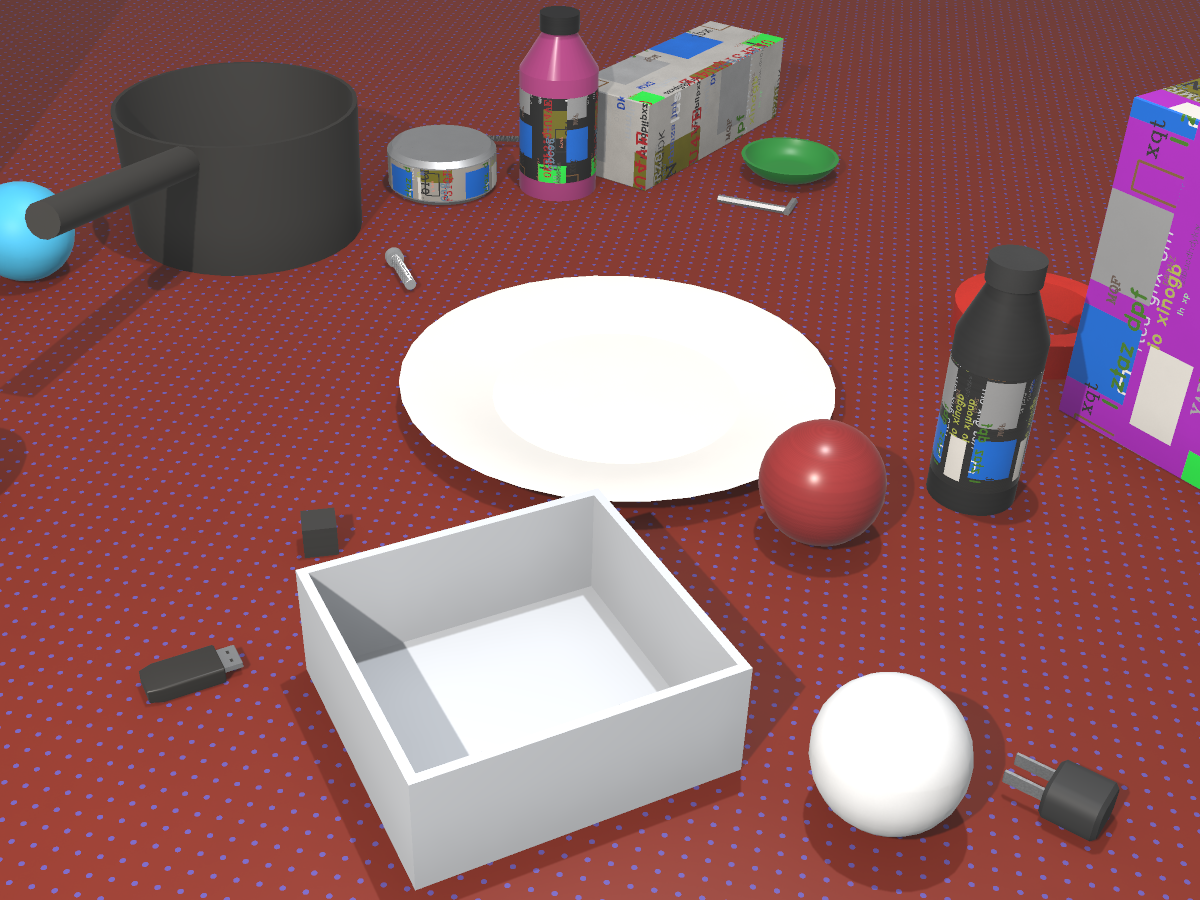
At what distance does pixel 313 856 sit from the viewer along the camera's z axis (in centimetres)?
58.7

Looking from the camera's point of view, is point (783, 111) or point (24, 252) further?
point (783, 111)

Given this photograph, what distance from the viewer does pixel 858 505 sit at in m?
0.731

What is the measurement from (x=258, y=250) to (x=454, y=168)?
0.576 feet

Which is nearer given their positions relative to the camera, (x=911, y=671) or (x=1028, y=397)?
(x=911, y=671)

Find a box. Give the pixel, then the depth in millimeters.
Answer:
(684, 101), 1149 millimeters

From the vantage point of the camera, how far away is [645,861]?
1.935 feet

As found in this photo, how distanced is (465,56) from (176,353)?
597 millimetres

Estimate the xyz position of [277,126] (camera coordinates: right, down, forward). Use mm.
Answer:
(-249, -249, 1116)

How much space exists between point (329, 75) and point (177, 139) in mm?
128

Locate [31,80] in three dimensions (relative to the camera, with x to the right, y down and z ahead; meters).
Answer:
(-0.516, -0.336, 1.314)

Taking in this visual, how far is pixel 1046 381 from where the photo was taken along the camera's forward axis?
91.8 cm

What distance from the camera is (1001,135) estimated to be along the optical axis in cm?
126.9

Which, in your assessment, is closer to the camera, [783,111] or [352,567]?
[352,567]

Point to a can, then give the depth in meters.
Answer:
(442, 164), 1.095 meters

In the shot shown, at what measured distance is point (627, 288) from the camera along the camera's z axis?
0.975 metres

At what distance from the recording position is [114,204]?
2.824 feet

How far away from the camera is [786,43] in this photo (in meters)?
1.462

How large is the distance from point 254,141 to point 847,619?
64.8 cm
